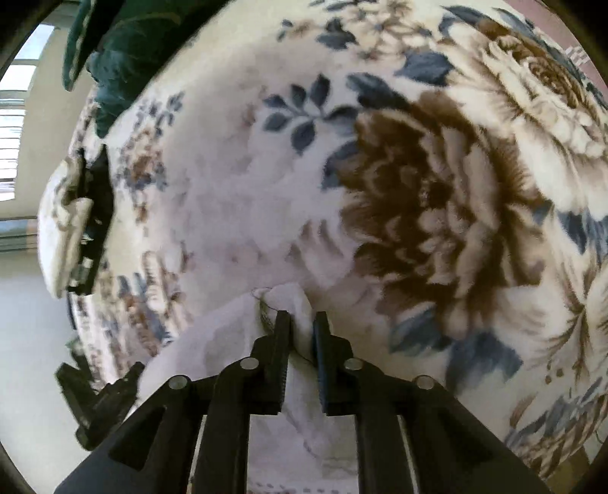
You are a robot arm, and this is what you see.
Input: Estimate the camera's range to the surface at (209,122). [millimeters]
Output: The depth is 227 mm.
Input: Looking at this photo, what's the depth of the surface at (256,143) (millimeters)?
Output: It's roughly 201 mm from the lens.
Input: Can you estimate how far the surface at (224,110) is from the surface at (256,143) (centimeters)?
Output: I'd say 7.3 cm.
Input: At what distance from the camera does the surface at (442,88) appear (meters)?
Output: 0.124 m.
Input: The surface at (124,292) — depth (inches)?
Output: I'd say 14.0 in.
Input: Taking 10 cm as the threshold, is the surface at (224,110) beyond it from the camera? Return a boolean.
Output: true
